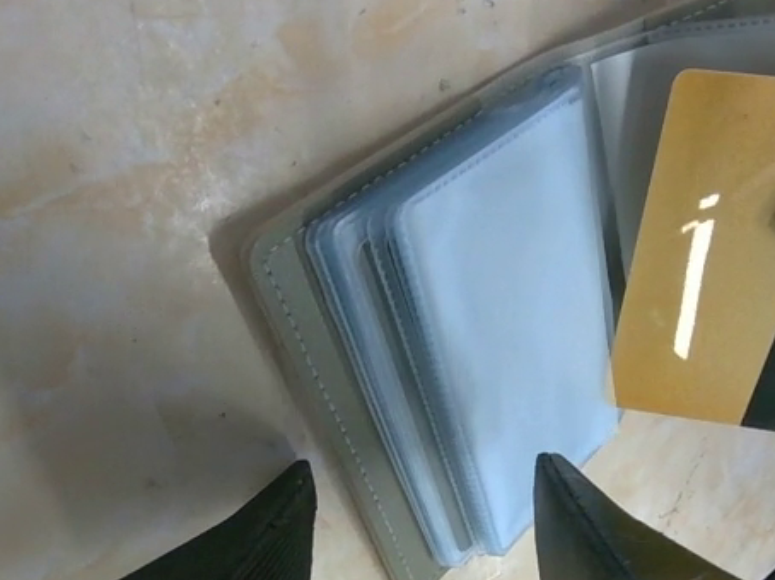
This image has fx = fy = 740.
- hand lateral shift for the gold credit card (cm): right 7.3
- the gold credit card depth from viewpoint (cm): 16.9
